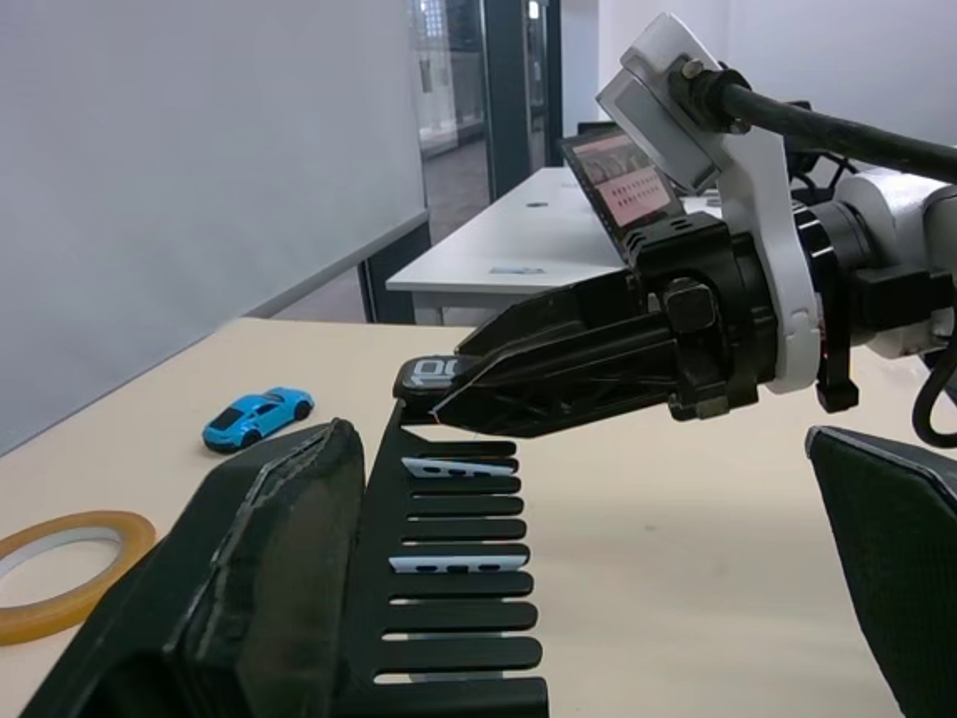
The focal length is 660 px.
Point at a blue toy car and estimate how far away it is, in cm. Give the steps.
Position in the image: (251, 418)
Edge pixels: (204, 442), (303, 393)
Apparent size = sqrt((303 - 204)^2 + (442 - 393)^2) = 110 px
Real size ≈ 9.6 cm
Depth = focal length * real size / apparent size = 660 * 9.6 / 110 = 57.6 cm
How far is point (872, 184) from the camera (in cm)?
19.4
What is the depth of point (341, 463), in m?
0.088
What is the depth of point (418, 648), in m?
0.136
